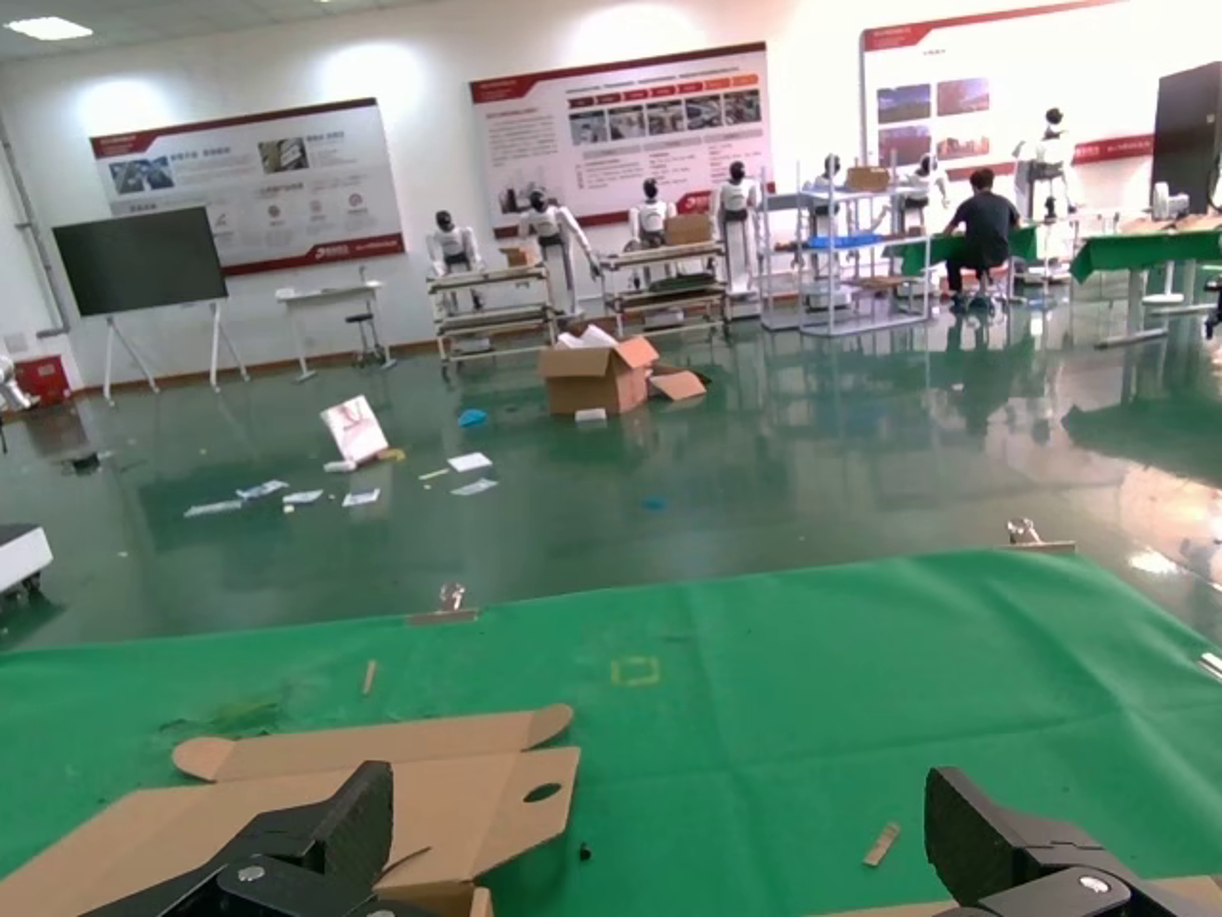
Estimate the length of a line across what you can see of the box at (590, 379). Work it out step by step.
True span: about 57.1 cm
Endpoints: (547, 385), (645, 373)
Apparent span = sqrt((645 - 547)^2 + (385 - 373)^2) = 99 px
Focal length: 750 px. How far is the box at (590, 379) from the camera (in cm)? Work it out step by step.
Depth = focal length * true span / apparent span = 750 * 57.1 / 99 = 432.6 cm
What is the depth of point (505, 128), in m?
5.086
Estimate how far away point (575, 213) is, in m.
5.340
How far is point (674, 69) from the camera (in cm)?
504.3
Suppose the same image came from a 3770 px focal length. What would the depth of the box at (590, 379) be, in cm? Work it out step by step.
Depth = focal length * true span / apparent span = 3770 * 57.1 / 99 = 2174.4 cm
